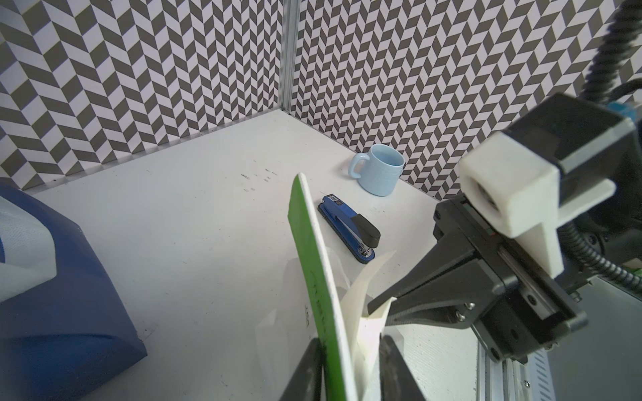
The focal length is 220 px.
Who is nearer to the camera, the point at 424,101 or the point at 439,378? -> The point at 439,378
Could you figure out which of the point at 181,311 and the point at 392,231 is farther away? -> The point at 392,231
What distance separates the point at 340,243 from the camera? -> 0.439 m
